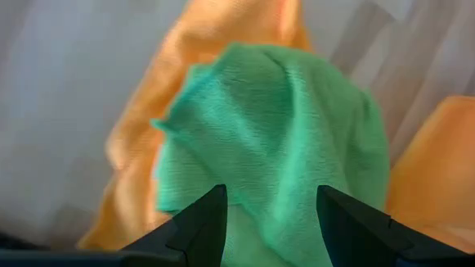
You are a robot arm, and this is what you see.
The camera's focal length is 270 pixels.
the orange towel at 449,176 depth	8.3 in
vertical TCP jog to the green towel at 273,126 in wrist frame	Up: 0.6 in
TCP lateral offset to the orange towel at 449,176	Right: 5.9 in
remaining stroke from the fingertips to the green towel at 273,126	2.0 in
